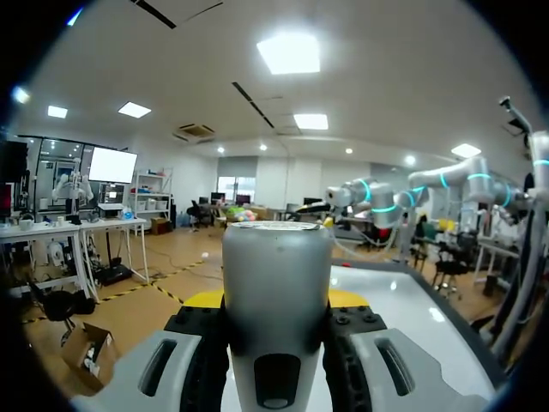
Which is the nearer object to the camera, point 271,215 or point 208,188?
point 271,215

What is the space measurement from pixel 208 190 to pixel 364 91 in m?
5.756

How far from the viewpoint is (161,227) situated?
3.850 m

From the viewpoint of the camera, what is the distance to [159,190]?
14.291 feet

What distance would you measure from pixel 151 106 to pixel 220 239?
333.9cm

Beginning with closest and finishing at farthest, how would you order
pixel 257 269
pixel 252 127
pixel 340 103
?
pixel 257 269 → pixel 340 103 → pixel 252 127

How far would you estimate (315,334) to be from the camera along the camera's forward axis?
2.85 inches

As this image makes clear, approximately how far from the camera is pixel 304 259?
70 millimetres

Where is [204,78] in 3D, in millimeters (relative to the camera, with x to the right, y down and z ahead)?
(-996, -1796, 1798)

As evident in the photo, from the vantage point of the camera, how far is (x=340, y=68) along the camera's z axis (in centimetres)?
153.2

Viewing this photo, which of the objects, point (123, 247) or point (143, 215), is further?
point (143, 215)

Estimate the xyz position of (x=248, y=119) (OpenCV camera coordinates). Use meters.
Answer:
(-0.608, -1.846, 3.257)

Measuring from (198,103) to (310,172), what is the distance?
3.666 m

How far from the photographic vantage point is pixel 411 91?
1.504 meters

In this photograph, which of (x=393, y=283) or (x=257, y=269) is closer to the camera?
(x=257, y=269)

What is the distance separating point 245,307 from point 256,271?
19mm

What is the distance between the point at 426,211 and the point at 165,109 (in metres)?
6.994

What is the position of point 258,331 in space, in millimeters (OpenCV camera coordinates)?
(-9, 53, 68)

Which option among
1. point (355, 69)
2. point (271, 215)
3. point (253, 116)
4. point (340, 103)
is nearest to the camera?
point (355, 69)

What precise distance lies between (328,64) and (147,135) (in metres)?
4.549

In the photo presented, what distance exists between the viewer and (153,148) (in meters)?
3.845

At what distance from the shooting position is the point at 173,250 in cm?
290.7

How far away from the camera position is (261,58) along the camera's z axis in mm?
1496
